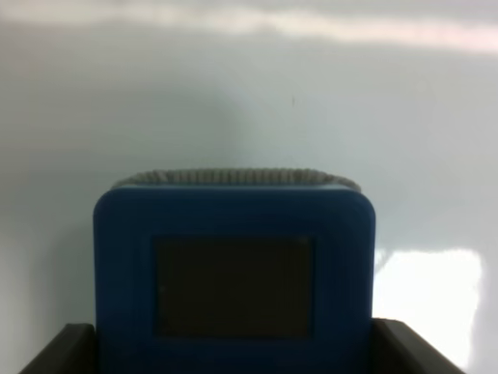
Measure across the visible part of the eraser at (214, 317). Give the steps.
True size ~ 5.6 cm
Opposite edges: (96, 317), (371, 317)
Size in the image = 371 - 96 = 275 px
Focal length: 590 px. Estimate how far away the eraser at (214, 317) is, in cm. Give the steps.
Depth = focal length * true size / size in the image = 590 * 5.6 / 275 = 12.0 cm
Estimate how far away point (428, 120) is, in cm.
18.0
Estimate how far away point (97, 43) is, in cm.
17.2
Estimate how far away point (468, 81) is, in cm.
17.9
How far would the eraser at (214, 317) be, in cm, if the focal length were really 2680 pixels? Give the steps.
Depth = focal length * true size / size in the image = 2680 * 5.6 / 275 = 54.6 cm
